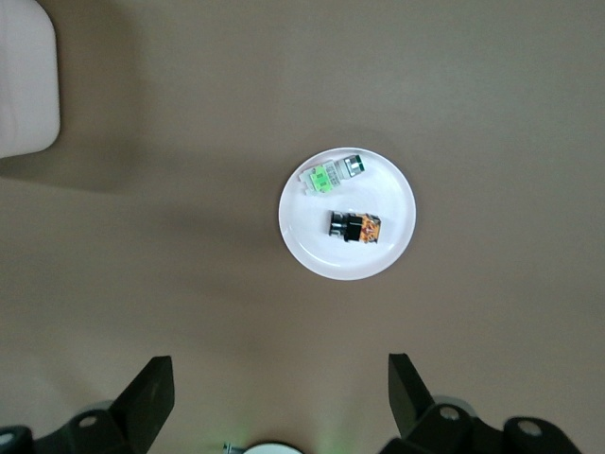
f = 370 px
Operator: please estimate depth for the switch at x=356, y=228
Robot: 48.9 centimeters
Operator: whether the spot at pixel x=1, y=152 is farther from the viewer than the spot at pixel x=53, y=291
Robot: no
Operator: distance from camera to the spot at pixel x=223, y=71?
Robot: 47.7 centimeters
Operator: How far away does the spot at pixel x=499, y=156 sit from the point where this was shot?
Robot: 47.8 centimeters
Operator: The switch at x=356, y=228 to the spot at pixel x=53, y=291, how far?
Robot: 50.1 centimeters
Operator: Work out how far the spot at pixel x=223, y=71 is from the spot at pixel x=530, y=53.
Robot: 38.4 centimeters
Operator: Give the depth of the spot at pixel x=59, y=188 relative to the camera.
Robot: 54.1 centimeters
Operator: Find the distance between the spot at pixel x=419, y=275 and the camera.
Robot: 53.2 centimeters
